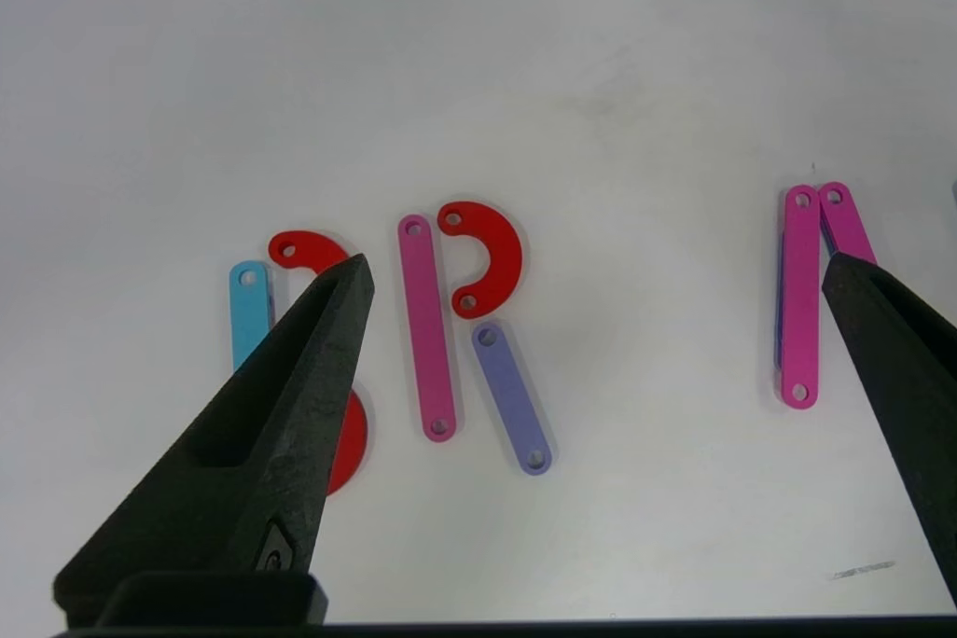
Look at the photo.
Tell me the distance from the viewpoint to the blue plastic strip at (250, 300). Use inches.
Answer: 13.0
